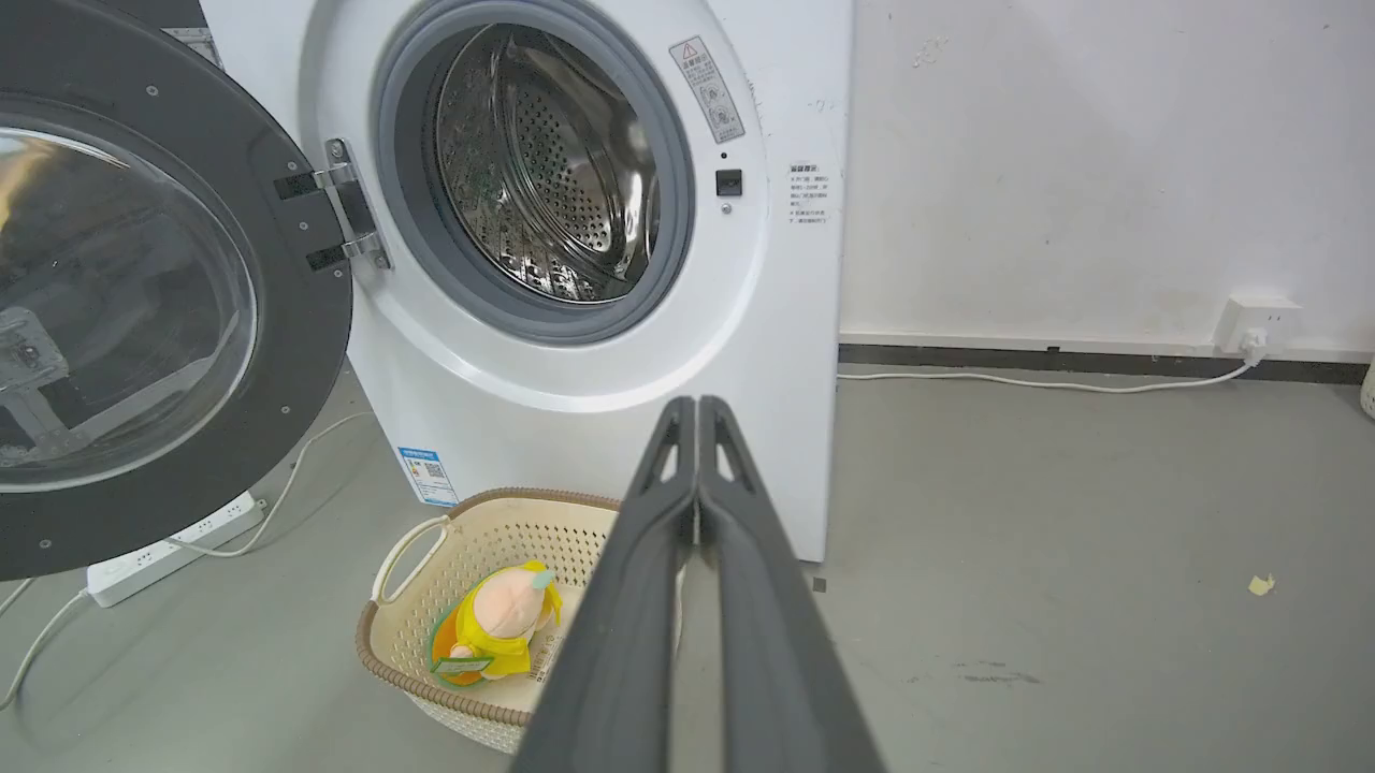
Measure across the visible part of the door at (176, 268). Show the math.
True size ≈ 43.7 cm
Opposite edges: (176, 39), (176, 534)
Apparent size = 534 - 39 = 495 px
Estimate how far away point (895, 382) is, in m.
1.03
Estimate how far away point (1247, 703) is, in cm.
47.8
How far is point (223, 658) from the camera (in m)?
0.65
